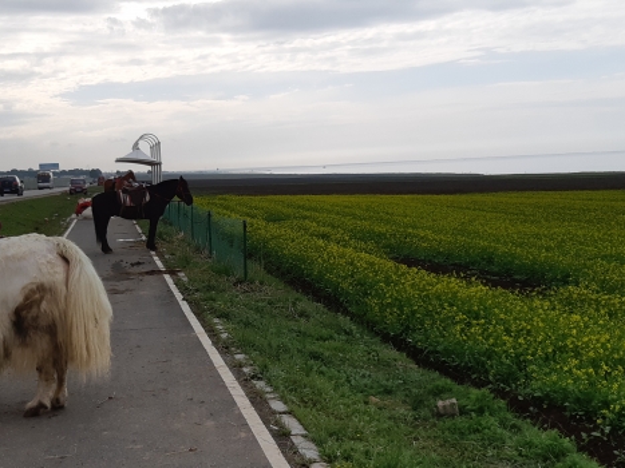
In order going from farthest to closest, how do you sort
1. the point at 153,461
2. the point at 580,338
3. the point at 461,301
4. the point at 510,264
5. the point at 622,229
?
the point at 622,229 > the point at 510,264 > the point at 461,301 > the point at 580,338 > the point at 153,461

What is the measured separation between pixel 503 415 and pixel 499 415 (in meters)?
0.03

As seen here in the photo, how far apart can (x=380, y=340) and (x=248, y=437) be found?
15.6 feet

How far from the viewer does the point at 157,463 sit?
18.4 feet

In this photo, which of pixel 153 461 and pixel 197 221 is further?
pixel 197 221

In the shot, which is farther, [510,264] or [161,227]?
[161,227]

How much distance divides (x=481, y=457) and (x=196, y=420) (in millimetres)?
2268

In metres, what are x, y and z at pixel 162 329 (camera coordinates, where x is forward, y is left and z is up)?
(10.59, 1.98, -1.27)

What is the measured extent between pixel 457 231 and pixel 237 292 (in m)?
12.4

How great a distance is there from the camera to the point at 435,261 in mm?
19029

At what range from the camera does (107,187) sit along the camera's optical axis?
2036cm

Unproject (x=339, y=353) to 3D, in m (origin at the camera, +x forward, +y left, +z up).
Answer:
(9.57, -0.31, -1.41)

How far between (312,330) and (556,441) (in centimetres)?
491

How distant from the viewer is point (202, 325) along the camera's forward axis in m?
10.9

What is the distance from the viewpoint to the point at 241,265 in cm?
1578

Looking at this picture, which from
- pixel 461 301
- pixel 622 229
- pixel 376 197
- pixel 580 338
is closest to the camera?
pixel 580 338

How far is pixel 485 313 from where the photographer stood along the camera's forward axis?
35.2 feet

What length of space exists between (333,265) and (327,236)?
8.52 m

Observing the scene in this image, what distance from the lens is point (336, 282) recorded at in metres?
13.8

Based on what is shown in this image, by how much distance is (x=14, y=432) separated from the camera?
6261 millimetres

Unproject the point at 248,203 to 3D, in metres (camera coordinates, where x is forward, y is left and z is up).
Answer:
(44.58, 3.54, 1.66)

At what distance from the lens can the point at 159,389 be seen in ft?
25.0
